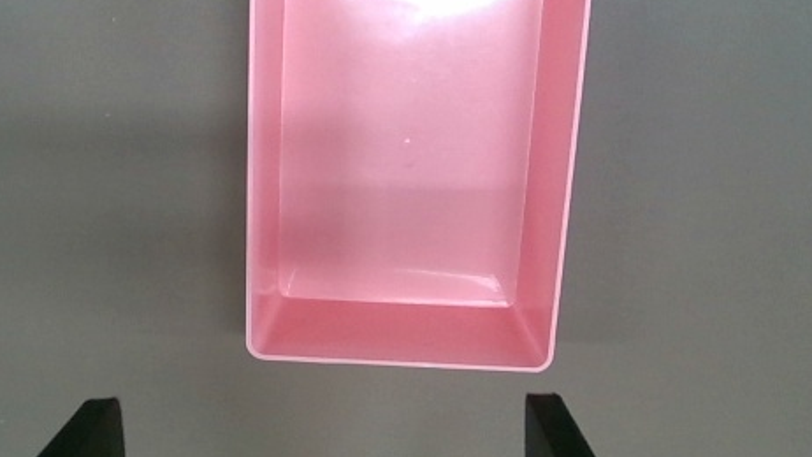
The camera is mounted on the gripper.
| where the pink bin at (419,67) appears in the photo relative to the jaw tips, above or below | above |
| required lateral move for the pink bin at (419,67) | right |
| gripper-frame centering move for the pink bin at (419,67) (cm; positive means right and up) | (5.8, 8.9) |
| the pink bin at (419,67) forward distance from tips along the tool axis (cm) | 43.5 |
